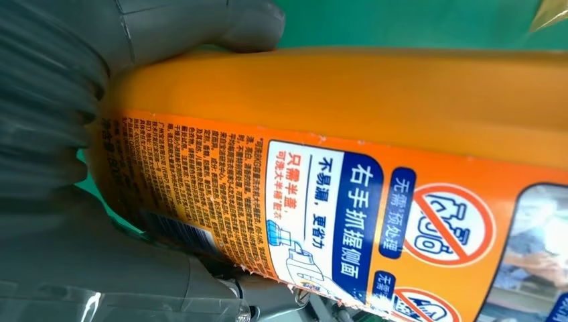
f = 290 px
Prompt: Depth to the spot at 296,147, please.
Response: Approximately 7.5 centimetres.

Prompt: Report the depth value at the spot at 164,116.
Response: Approximately 8.8 centimetres.

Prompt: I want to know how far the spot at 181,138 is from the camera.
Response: Approximately 8.8 centimetres.

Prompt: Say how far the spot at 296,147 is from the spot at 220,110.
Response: Approximately 2.5 centimetres.

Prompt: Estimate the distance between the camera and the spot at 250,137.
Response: Approximately 7.9 centimetres.

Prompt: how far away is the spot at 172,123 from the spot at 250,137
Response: Approximately 2.7 centimetres.

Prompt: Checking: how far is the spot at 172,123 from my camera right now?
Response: Approximately 8.8 centimetres.

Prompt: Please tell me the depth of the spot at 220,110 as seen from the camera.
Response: Approximately 8.2 centimetres.

